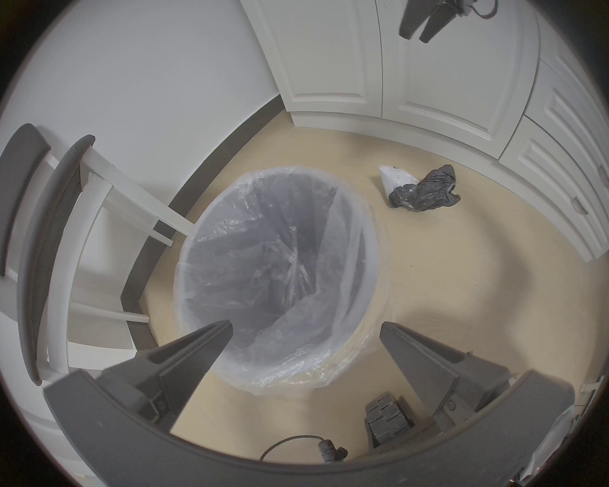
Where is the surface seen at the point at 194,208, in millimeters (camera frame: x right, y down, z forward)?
(-473, -153, 616)

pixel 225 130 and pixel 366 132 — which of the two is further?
pixel 225 130

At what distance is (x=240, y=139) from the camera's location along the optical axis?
67.8 cm

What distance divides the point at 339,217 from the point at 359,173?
1.243 ft

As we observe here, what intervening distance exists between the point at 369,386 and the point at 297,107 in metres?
0.907

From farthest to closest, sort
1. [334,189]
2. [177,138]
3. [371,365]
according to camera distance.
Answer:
1. [177,138]
2. [371,365]
3. [334,189]

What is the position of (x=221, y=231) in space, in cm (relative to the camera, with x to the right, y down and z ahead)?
(-11.2, -1.6, 20.7)

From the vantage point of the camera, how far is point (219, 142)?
1.971ft

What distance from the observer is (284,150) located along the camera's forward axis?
1.987ft

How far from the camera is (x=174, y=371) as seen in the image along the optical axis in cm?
4.1

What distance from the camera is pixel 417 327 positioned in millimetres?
276

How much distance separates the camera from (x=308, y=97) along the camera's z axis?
48.3 cm

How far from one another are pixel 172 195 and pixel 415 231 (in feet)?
2.747

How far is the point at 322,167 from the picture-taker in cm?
51.3

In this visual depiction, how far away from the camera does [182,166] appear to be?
519mm

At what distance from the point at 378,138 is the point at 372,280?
0.617m

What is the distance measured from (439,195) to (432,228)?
93mm

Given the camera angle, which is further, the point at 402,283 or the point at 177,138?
the point at 177,138

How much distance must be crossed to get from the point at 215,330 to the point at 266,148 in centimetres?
74.2

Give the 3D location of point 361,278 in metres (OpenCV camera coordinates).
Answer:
(0.046, 0.028, 0.125)

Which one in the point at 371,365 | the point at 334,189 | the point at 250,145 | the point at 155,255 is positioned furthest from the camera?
the point at 250,145

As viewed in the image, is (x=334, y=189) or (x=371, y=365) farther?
(x=371, y=365)

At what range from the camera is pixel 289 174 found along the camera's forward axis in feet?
0.617
